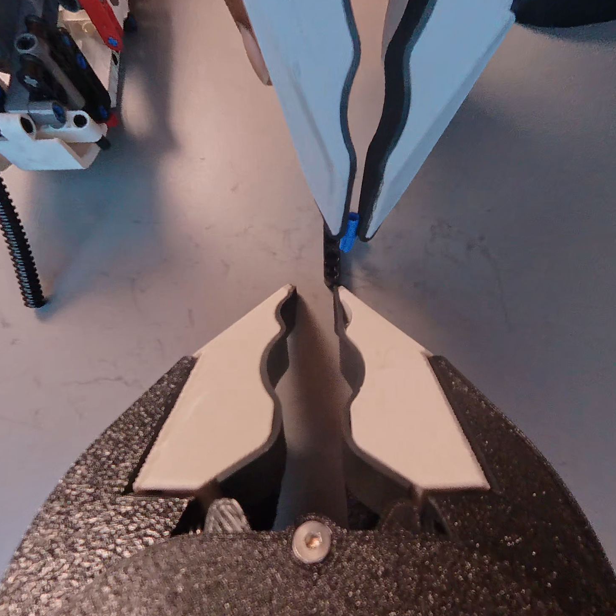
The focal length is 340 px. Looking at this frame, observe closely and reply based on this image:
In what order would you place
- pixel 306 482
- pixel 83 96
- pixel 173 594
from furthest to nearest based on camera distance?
pixel 83 96 → pixel 306 482 → pixel 173 594

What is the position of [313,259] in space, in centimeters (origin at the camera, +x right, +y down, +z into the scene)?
(0.3, -2.2, 16.0)

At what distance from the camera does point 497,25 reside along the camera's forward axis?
0.081m

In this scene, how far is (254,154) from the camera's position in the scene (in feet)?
0.577

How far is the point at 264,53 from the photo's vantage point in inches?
3.33

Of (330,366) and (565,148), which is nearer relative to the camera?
(330,366)

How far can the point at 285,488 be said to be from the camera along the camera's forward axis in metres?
0.133

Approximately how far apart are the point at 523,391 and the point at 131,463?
14.7cm

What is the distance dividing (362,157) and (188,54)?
110 millimetres

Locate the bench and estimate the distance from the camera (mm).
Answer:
(574, 229), 160 mm

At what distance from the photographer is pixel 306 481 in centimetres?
13.4

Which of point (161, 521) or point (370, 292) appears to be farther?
point (370, 292)

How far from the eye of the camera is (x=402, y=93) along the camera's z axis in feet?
0.292

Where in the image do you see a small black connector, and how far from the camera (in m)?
(331,264), 0.151 m

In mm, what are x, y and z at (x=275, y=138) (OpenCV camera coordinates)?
(-15, -85, 178)

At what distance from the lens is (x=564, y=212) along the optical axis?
16.2 centimetres

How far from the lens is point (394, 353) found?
97 mm

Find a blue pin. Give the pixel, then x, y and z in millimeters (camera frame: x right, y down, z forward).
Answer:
[350,233], at (15, -25, 118)

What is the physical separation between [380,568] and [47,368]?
16.0 cm

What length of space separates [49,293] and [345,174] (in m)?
0.144
